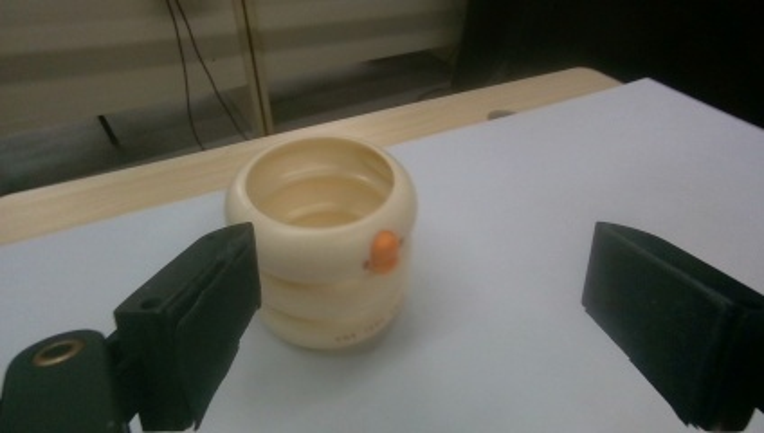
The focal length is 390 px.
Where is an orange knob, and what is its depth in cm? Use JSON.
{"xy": [384, 251], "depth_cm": 18.7}
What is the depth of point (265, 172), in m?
0.225
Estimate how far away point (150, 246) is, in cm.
29.3
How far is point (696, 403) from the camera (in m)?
0.068
